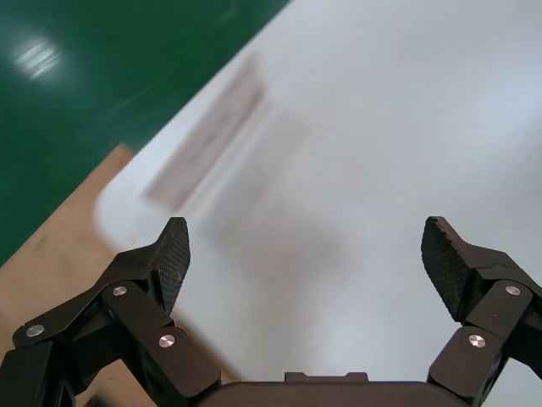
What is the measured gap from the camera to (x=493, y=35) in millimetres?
421

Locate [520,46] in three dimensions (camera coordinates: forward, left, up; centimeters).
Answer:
(41.8, -28.7, 18.1)

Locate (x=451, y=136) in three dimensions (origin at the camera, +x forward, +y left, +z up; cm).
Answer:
(39.7, -19.7, 7.3)

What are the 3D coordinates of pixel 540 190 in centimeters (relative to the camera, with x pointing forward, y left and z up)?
(38.6, -28.8, 1.4)

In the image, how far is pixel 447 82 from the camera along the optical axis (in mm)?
410

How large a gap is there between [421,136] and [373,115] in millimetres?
57

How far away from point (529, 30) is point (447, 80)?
0.120 m

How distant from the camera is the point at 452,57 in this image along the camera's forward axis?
41.6cm

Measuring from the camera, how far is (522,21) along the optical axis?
0.424 m

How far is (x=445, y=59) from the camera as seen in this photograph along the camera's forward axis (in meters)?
0.415

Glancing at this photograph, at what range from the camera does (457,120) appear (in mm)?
401

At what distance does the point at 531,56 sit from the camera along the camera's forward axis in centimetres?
41.6

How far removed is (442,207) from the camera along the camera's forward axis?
38.1cm

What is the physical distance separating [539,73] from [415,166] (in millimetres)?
187

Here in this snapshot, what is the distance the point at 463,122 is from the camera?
0.400 metres

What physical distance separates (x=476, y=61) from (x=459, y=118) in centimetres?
7.4
